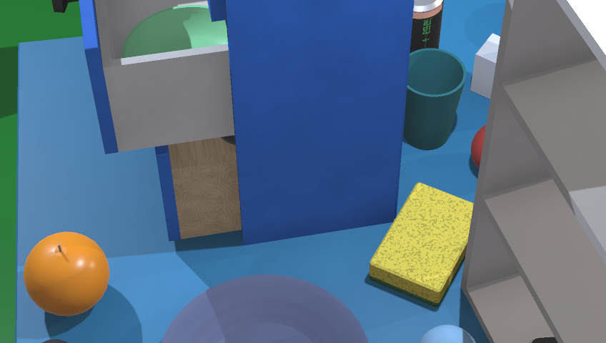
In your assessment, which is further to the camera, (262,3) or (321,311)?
(321,311)

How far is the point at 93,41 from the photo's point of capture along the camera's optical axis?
3.342 feet

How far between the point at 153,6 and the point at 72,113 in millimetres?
185

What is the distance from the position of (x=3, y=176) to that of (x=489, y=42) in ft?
4.536

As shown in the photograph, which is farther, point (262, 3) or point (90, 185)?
point (90, 185)

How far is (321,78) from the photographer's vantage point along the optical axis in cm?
107.3

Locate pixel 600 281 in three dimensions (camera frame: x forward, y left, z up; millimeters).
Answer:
(1021, -244, -91)

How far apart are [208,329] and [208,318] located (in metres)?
0.011

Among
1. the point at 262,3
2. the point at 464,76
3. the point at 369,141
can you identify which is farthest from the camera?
the point at 464,76

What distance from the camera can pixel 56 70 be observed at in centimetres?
139.3

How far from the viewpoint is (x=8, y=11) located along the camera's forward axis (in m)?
2.763

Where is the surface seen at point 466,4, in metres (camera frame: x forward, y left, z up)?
(1.457, -0.191, 0.195)

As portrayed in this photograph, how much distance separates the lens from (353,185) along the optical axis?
3.921 ft

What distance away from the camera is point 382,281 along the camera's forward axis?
1.200 meters

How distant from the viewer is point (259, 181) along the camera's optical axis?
1164 millimetres

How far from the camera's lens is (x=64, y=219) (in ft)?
4.129

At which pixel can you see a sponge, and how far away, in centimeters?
[424,245], 119.9 centimeters

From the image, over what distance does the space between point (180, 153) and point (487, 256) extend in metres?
0.345
